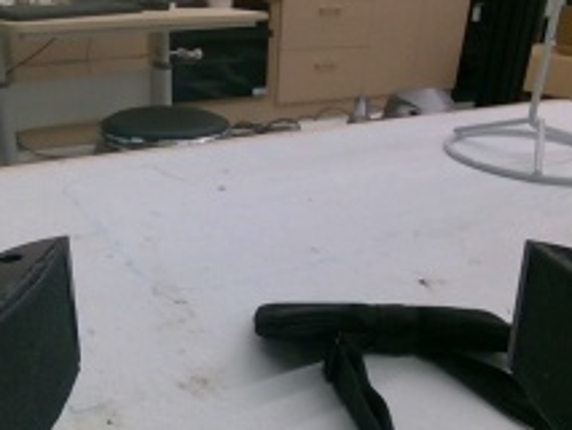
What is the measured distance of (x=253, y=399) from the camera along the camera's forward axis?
19.5 centimetres

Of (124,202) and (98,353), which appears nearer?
(98,353)

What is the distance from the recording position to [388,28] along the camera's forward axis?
329.2 centimetres

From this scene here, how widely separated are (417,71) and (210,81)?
4.371ft

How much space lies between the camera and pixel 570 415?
0.088 meters

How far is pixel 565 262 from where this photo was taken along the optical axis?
0.305ft

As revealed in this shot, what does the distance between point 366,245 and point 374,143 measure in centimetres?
20.2

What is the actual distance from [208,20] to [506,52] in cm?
157.7

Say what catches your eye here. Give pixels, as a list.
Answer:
- bow tie (385, 326)

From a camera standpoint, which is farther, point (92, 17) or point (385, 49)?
point (385, 49)

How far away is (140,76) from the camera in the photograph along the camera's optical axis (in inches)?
78.47

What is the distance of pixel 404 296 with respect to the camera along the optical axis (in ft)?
0.876

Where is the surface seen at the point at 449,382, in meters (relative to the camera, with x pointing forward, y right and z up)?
(0.212, 0.058, -0.061)

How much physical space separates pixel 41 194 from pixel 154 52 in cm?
177.8

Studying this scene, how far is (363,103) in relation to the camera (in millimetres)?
3103

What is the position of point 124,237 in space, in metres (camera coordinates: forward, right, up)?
(0.304, -0.086, -0.012)

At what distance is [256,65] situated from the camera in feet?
9.658

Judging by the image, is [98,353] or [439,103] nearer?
[98,353]
